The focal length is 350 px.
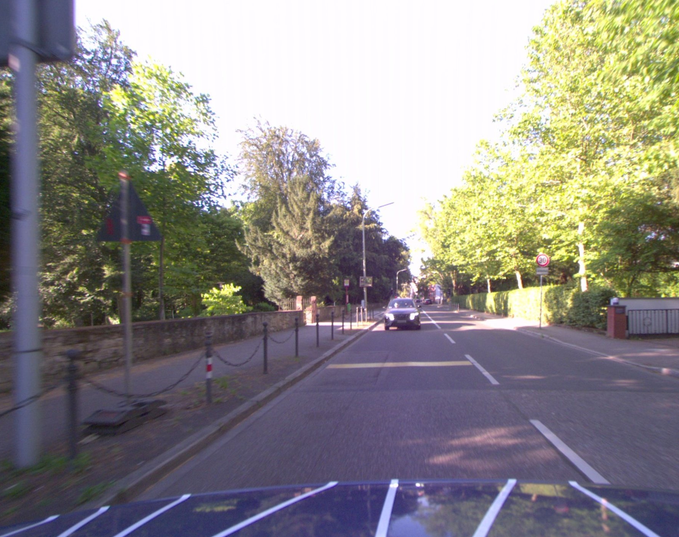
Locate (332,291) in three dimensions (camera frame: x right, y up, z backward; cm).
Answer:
(-46, -222, -3289)

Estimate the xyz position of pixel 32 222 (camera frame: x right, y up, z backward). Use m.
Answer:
(-7.31, 1.01, -9.96)

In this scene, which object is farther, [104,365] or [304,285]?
[304,285]

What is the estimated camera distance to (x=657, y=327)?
10.7 m

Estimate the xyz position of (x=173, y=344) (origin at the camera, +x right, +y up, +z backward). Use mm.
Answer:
(-4189, -2026, -9593)

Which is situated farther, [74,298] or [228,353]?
[74,298]

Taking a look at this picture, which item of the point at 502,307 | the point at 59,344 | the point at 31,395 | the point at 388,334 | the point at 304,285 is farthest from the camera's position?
the point at 502,307

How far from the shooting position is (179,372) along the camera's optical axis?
796 centimetres

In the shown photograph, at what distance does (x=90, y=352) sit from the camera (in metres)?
7.35

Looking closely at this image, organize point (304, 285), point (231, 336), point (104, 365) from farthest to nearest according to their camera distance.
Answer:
point (304, 285) > point (231, 336) > point (104, 365)

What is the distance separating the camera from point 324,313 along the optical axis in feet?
77.0

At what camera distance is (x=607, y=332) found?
11.2 metres

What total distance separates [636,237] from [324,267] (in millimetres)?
17074

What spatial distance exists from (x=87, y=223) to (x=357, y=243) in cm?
2618

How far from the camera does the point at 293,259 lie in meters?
24.3

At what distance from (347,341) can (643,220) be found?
38.2 feet

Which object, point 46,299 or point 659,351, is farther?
point 46,299

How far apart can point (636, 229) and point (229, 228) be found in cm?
2851

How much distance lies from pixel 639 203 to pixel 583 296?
396 cm

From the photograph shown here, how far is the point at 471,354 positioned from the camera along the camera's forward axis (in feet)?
30.1

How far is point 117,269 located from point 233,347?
788 cm

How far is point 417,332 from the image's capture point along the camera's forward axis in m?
15.7

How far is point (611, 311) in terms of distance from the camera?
10.9m
